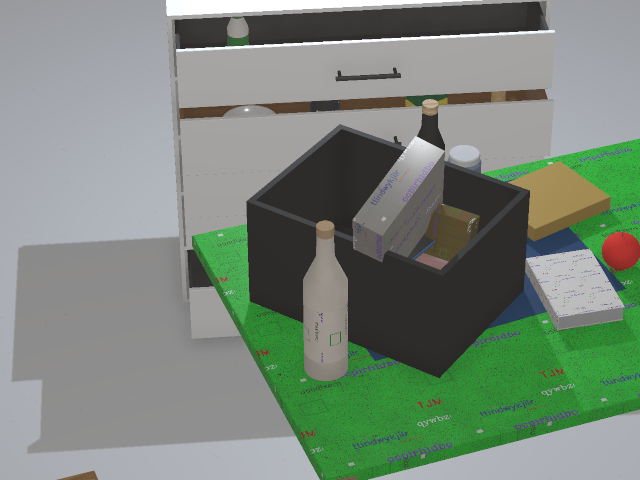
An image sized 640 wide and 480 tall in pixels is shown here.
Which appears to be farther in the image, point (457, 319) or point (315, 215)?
point (315, 215)

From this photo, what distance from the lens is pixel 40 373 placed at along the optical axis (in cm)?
489.2

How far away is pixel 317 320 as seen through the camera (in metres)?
3.448

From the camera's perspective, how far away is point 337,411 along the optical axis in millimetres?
3457

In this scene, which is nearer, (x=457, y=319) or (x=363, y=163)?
(x=457, y=319)

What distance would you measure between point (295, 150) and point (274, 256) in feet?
3.575

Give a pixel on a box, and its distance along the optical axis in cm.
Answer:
(402,203), 342.3 cm

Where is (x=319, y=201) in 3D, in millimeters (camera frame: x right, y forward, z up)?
(-1, 3785, 71)

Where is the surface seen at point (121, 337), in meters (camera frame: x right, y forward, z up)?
(-0.486, 5.002, -0.239)

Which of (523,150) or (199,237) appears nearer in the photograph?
(199,237)

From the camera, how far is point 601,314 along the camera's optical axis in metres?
3.638

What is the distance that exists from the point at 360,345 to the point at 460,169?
0.364 m

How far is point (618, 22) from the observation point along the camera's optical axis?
6243 mm

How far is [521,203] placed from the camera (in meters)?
3.585

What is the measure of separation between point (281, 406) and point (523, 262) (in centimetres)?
53.0

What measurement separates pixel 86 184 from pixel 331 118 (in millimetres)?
1135

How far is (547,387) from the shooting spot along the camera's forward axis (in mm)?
3505

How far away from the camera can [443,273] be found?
133.97 inches
